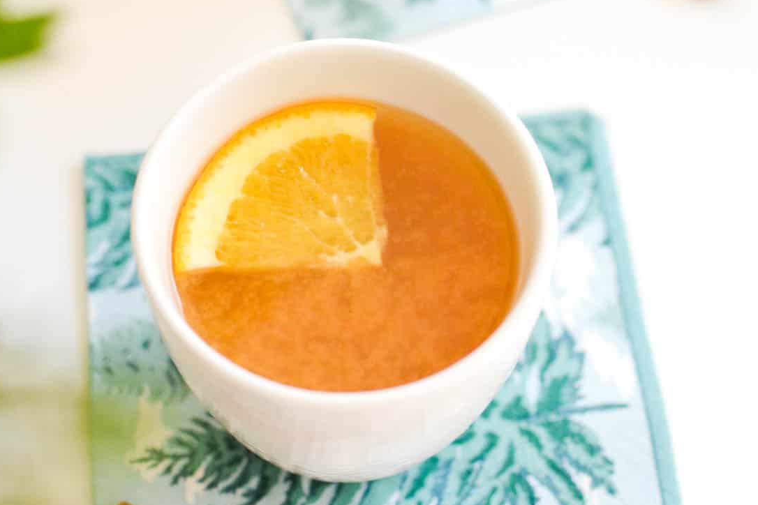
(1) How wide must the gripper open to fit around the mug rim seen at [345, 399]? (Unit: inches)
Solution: 3.4 inches or so.
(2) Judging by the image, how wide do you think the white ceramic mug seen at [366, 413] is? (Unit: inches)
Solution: 3.6 inches, roughly.
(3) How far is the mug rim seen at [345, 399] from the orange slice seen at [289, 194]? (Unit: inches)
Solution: approx 2.5 inches
